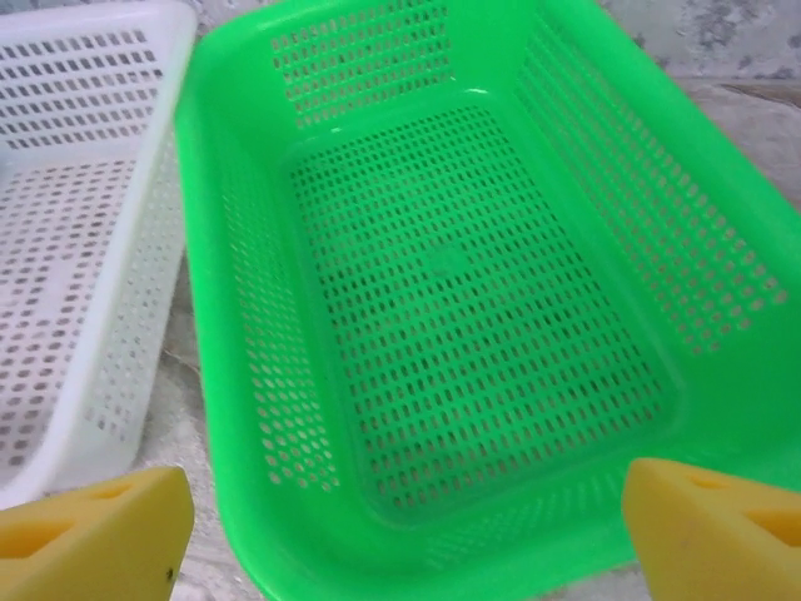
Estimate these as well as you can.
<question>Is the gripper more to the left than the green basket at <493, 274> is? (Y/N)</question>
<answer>Y</answer>
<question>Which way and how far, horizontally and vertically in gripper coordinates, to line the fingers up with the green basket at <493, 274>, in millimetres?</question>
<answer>60 to the right, 49 down</answer>
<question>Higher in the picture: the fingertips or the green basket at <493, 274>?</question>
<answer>the green basket at <493, 274></answer>
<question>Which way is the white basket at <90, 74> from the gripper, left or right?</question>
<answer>left</answer>
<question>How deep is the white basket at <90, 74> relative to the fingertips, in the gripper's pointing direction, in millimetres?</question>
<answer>352</answer>
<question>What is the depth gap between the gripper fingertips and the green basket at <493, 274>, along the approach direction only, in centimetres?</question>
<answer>22.7</answer>
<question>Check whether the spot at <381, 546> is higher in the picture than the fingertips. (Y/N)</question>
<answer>N</answer>
